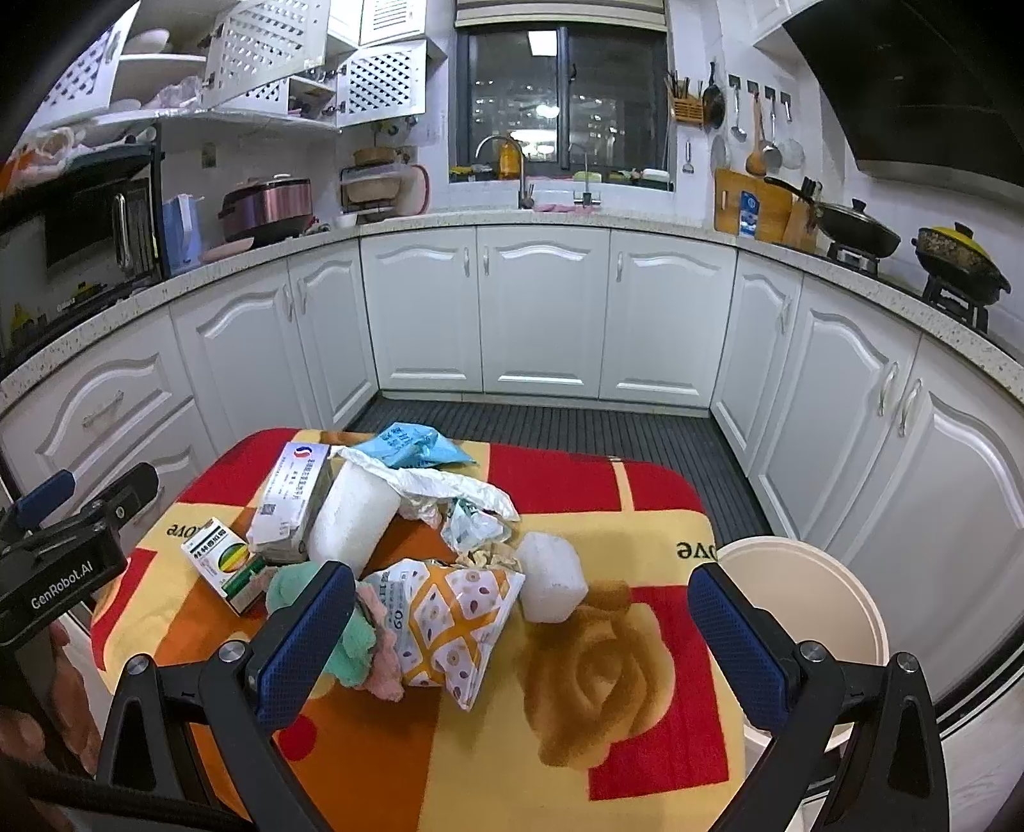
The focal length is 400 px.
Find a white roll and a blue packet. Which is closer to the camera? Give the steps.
White roll: at (360, 504), depth: about 26.0 cm
Blue packet: at (403, 446), depth: about 36.2 cm
Depths: 26.0 < 36.2
Answer: white roll
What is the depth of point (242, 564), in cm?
25.3
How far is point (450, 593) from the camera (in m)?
0.211
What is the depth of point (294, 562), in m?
0.288
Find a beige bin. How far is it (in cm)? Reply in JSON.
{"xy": [791, 579], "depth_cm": 38.8}
